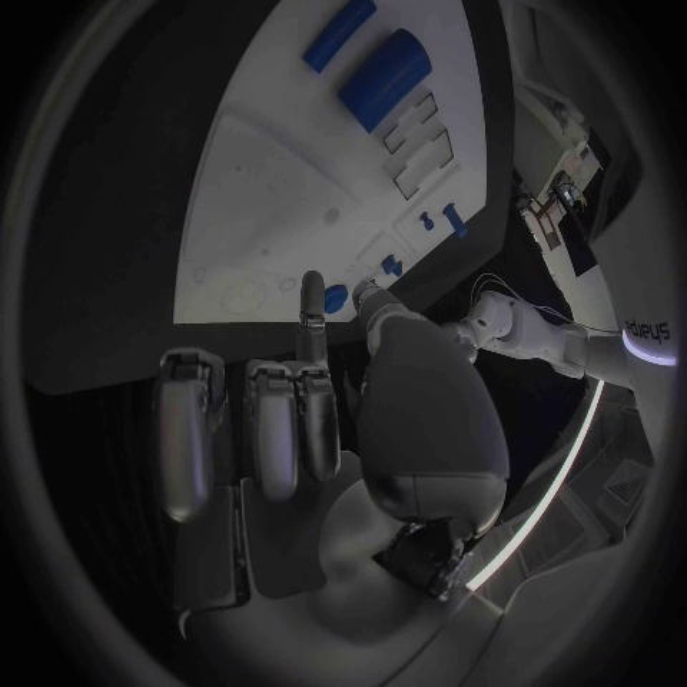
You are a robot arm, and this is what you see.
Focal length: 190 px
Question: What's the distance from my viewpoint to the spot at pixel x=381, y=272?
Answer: The spot at pixel x=381, y=272 is at a depth of 33.7 centimeters.

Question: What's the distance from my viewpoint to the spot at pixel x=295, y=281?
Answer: The spot at pixel x=295, y=281 is at a depth of 25.6 centimeters.

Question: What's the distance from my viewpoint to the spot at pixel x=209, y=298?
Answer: The spot at pixel x=209, y=298 is at a depth of 20.3 centimeters.

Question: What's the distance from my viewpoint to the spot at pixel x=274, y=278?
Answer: The spot at pixel x=274, y=278 is at a depth of 23.3 centimeters.

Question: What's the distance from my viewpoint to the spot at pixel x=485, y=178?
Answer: The spot at pixel x=485, y=178 is at a depth of 20.9 centimeters.

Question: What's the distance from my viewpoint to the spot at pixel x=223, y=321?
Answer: The spot at pixel x=223, y=321 is at a depth of 25.4 centimeters.

